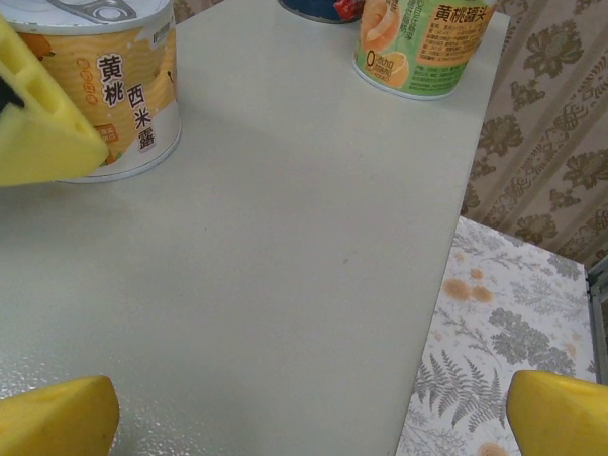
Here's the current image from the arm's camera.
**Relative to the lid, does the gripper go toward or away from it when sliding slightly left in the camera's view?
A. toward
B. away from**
A

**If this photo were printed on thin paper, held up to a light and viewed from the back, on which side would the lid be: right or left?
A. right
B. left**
A

